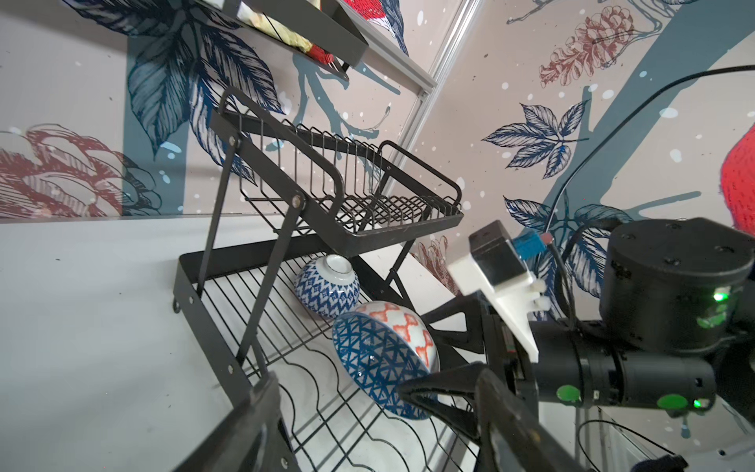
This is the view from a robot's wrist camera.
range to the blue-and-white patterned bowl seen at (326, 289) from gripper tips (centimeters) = 33
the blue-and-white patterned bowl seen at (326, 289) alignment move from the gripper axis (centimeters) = left by 8 and down by 17
